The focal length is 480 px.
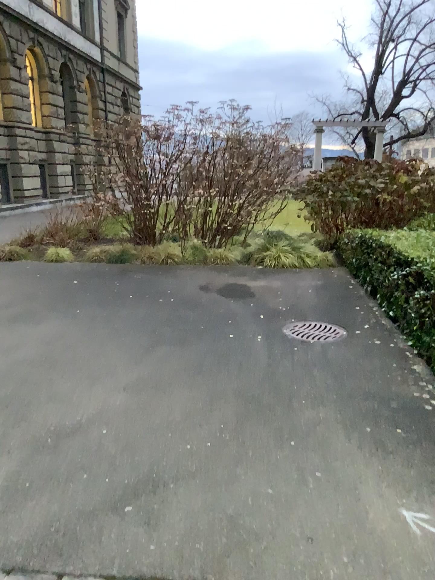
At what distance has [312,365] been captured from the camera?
13.0 feet

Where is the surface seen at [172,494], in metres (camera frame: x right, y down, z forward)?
(-0.22, 1.02, 2.34)

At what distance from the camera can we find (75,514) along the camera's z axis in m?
2.19

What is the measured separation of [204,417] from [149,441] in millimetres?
435

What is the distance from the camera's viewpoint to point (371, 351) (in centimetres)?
425

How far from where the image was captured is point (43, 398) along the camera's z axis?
3.30 m

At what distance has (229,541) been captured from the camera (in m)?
2.05

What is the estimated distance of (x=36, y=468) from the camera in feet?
8.28

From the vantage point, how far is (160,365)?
12.9 feet

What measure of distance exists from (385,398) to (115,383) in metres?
1.94

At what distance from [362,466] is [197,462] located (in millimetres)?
885

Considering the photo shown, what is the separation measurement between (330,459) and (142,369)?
1727mm

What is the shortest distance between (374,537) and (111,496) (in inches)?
47.7

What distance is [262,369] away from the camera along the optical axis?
12.7 feet

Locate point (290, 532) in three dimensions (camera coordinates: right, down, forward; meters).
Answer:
(0.32, 1.08, 2.10)

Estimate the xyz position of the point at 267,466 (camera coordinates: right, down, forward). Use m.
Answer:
(0.27, 0.98, 2.57)

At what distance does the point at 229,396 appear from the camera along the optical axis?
340 centimetres
